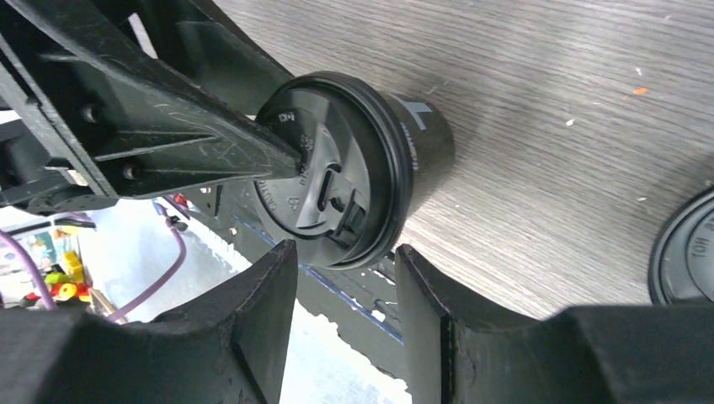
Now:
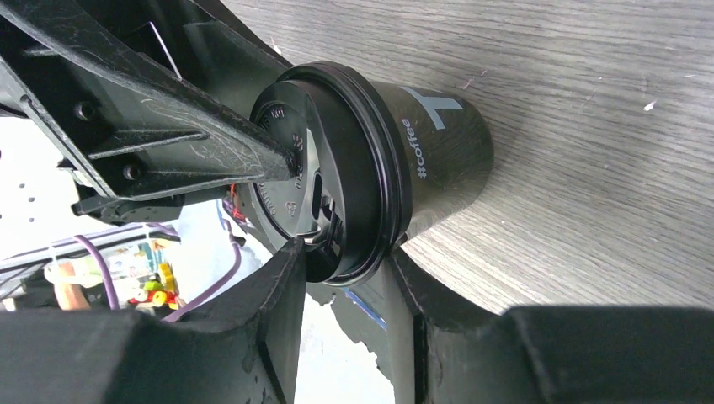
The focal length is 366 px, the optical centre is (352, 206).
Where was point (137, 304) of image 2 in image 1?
[38, 300]
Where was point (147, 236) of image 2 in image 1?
[52, 223]
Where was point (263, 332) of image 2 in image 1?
on the gripper
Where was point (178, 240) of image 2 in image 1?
[93, 226]
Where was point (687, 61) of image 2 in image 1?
[595, 93]
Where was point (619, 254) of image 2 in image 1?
[544, 230]
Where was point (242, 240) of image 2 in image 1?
[182, 225]
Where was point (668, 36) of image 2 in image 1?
[583, 73]
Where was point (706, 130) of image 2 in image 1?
[604, 143]
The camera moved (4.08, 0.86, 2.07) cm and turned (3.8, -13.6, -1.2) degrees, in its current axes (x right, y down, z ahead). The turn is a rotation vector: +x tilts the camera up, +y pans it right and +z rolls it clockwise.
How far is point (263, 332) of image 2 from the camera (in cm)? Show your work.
Match in image 1: it moves with the camera, so can't triangulate
Depth ≈ 7.5 cm
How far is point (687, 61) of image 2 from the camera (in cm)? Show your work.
Match in image 1: (595, 93)
Lens distortion: small
With the camera's turn undone = (595, 93) rotated by (-3.8, 13.6, 1.2) degrees = (742, 104)
Parallax in x = 742 − 687 = 55 px
Pixels from centre = 742 − 352 = 390 px
Depth = (focal length × move right − pixels from centre × move ahead) ÷ parallax = (366 × 4.08 − 390 × 2.07) ÷ 55 = (1493.28 − 807.3) ÷ 55 = 685.98 ÷ 55 = 12.5 cm
